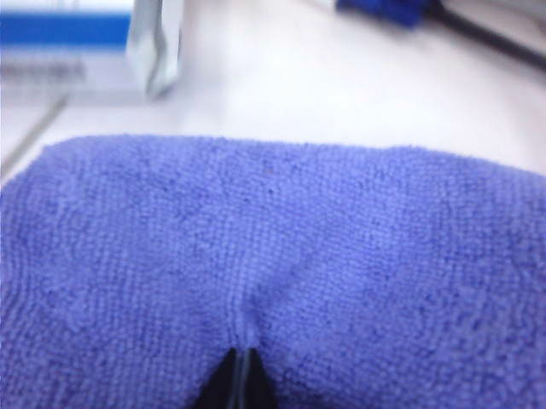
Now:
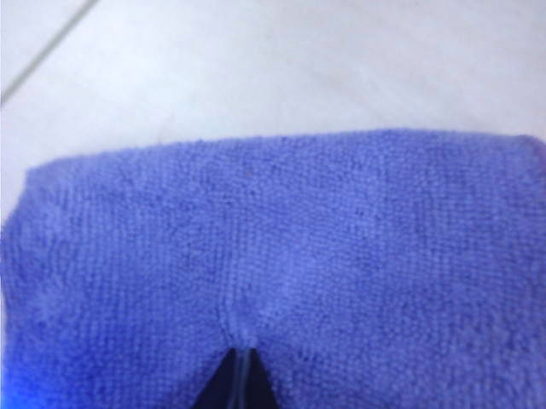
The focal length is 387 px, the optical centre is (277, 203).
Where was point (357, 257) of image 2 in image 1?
moved
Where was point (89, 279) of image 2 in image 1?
moved
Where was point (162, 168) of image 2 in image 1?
moved
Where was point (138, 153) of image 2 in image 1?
moved
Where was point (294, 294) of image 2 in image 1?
moved
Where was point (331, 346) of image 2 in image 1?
moved
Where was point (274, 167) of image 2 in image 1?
moved
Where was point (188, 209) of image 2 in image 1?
moved
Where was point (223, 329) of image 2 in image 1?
moved
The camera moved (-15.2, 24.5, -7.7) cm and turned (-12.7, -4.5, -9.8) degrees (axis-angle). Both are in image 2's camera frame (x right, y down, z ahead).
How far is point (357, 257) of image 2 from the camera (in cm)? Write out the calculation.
Match in image 1: it moved, so can't triangulate
Estimated depth ≈ 11.0 cm
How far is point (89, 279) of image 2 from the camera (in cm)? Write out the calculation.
Match in image 1: it moved, so can't triangulate
Estimated depth ≈ 10.5 cm
